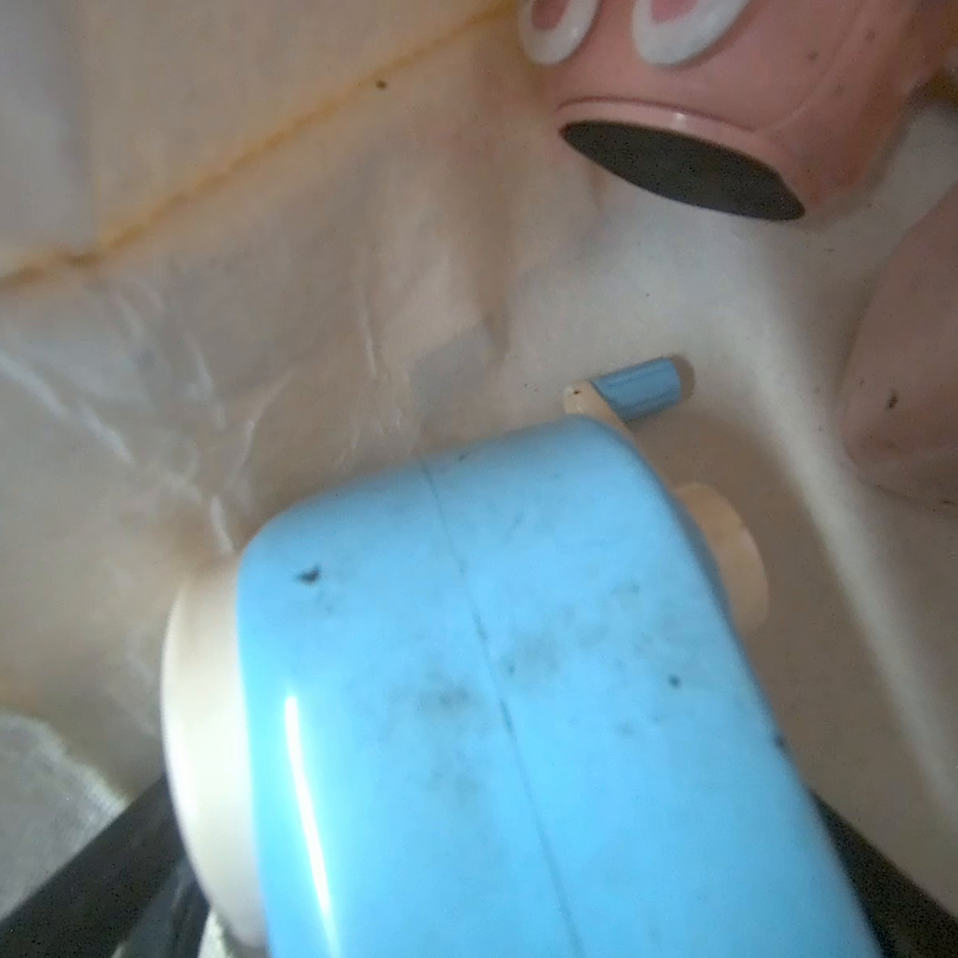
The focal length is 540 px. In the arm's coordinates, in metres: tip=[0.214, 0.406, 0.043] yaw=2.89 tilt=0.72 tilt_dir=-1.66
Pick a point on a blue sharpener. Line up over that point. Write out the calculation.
Blue sharpener: at (524, 704)
Spot straight below the gripper: (472, 777)
Error right in the image ≈ 0.012 m
Error up in the image ≈ 0.018 m
Image right, in the arm's axes = (cos(yaw), sin(yaw)) = (cos(2.89), sin(2.89)) = (-0.969, 0.249)
Image up, in the arm's axes = (-sin(yaw), cos(yaw)) = (-0.249, -0.969)
Move = error right * image right + error up * image up = 0.012 * (-0.969, 0.249) + 0.018 * (-0.249, -0.969) = (-0.016, -0.014) m
New position = tip + move = (0.214, 0.406) + (-0.016, -0.014) = (0.198, 0.392) m
Length of the move = sqrt((-0.016)^2 + (-0.014)^2) = 0.021 m
Lined up to begin with (within 0.02 m)? 0.021 >= 0.02, so no
